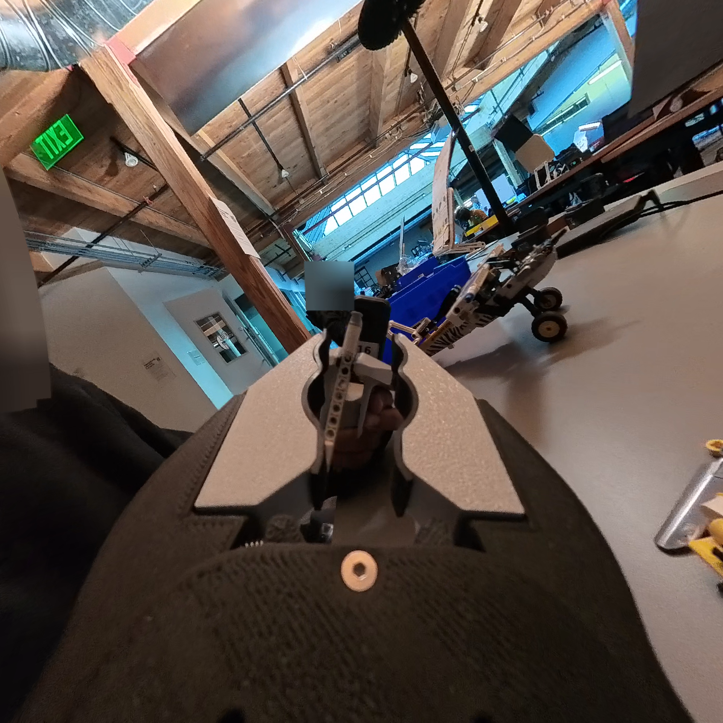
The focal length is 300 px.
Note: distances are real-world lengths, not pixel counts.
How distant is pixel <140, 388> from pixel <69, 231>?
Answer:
2007 millimetres
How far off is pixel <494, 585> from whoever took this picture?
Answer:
48 millimetres
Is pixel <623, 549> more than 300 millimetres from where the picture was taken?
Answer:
no
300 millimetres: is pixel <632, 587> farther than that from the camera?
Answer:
no
